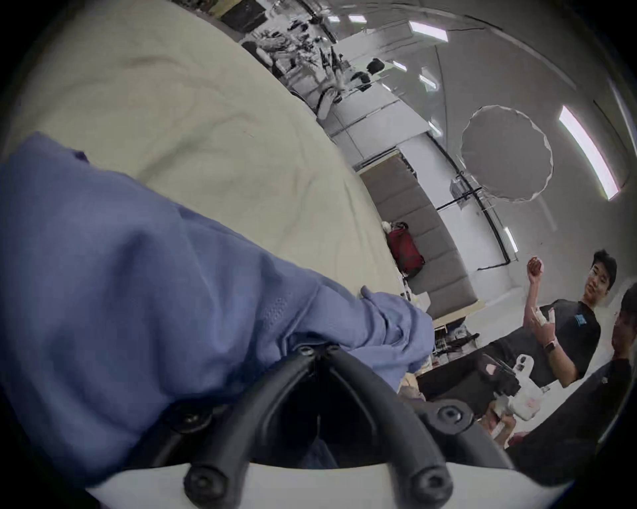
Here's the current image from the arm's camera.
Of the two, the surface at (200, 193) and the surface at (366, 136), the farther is the surface at (366, 136).
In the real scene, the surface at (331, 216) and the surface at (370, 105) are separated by 377.2 cm, point to point.
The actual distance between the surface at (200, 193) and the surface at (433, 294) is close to 107.7 cm.
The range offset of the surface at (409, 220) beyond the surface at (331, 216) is 74.8 cm.
